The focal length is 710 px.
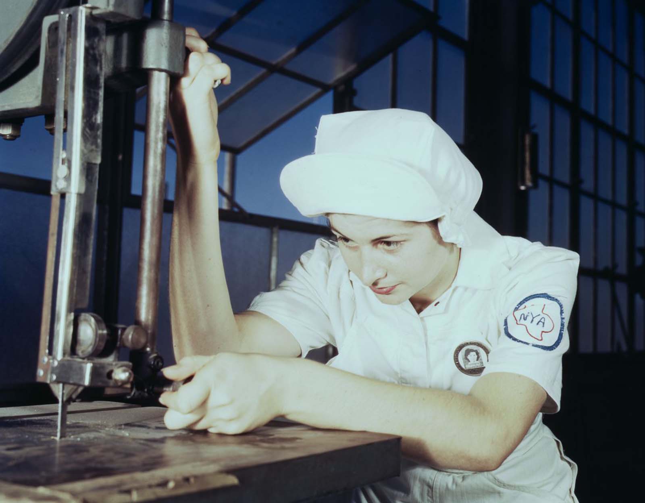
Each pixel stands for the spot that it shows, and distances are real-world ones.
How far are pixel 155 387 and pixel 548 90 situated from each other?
5024 mm

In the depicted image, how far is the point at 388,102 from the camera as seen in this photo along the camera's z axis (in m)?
3.66

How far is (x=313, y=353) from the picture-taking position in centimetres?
303

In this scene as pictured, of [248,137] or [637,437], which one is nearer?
[248,137]

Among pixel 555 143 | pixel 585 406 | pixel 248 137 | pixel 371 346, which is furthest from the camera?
pixel 555 143

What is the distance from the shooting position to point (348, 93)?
3.23 m

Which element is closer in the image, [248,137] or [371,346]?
[371,346]

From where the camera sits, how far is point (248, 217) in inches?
107

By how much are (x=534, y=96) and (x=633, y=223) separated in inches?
84.0

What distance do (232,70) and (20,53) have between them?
178cm

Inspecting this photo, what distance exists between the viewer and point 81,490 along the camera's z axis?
1.80 ft

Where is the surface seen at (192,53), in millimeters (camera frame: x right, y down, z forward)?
(-176, -269, 962)

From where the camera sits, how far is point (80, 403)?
1169 millimetres

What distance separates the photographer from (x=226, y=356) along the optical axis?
84cm

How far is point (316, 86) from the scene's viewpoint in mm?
3098

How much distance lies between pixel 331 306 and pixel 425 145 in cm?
44

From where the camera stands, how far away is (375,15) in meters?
3.13

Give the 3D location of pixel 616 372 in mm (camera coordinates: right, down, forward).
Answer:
(2271, 933, 5480)

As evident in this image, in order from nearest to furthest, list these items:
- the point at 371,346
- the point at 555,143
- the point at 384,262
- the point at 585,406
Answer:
1. the point at 384,262
2. the point at 371,346
3. the point at 585,406
4. the point at 555,143

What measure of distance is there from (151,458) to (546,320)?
0.64 m

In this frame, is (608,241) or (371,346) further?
(608,241)

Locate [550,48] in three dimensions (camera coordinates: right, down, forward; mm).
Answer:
(1743, -1552, 5426)

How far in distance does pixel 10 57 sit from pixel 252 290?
192 cm
